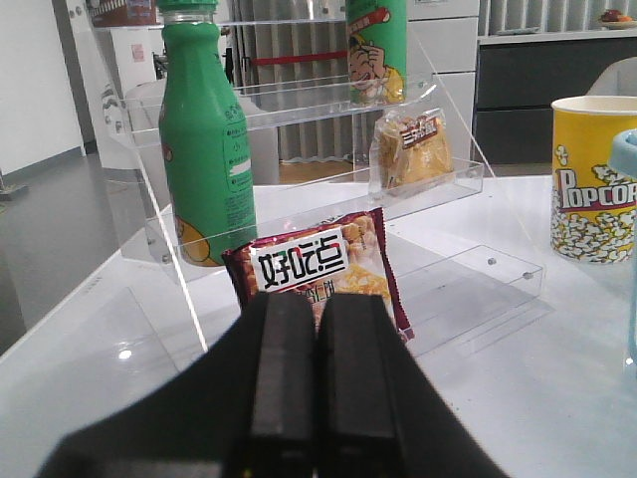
**Question:** How far is the popcorn cup @ column 592, row 179 away from point column 164, row 242? Reply in plain English.
**Answer:** Roughly 44.8 cm.

**Question:** Measure the bread @ column 413, row 149 to the maroon-edged cracker pack @ column 318, row 274, straight line. Reply in plain English.
**Answer:** Straight line: 18.1 cm.

**Question:** distance from point column 426, row 200 to the green bottle @ column 204, row 149? Reply in plain English.
**Answer:** ~24.1 cm

**Question:** is the green bottle @ column 204, row 149 closer than 89 cm to the camera
True or false?
**Answer:** True.

**Question:** How far is the bread @ column 413, row 149 beyond the maroon-edged cracker pack @ column 318, row 274 as seen from the camera? Reply in plain English.
**Answer:** by 10.7 cm

**Question:** closer to camera: the popcorn cup @ column 592, row 179 or point column 278, row 368? Reply in plain English.
**Answer:** Looks like point column 278, row 368.

**Question:** Point column 420, row 450 to point column 282, row 448, how far? Reply in plain English.
**Answer:** Straight line: 1.9 cm.

**Question:** Is point column 196, row 431 further away from the camera than point column 164, row 242? True or false?
**Answer:** False.

